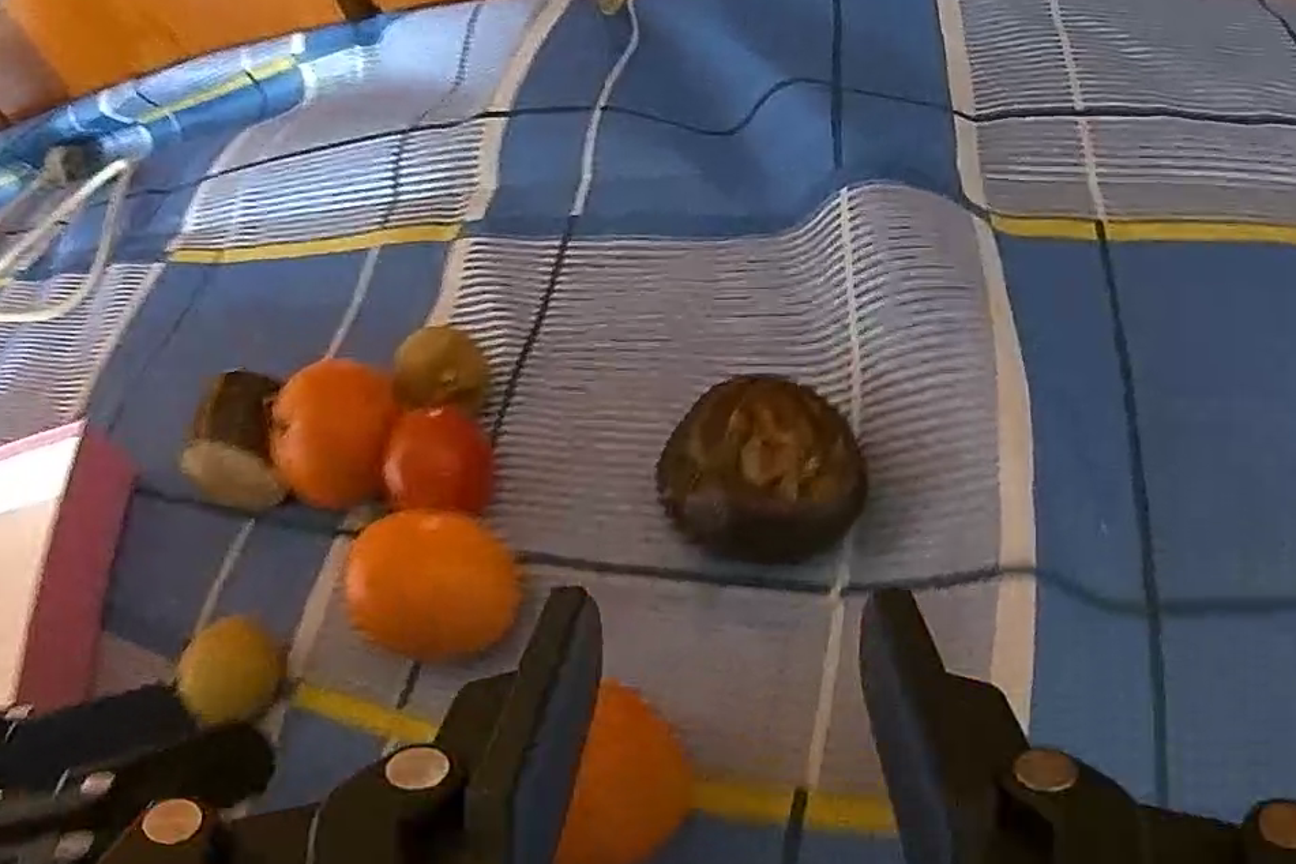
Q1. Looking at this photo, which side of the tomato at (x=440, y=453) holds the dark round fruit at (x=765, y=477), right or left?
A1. Right

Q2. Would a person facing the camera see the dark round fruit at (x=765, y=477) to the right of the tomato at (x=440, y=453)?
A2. No

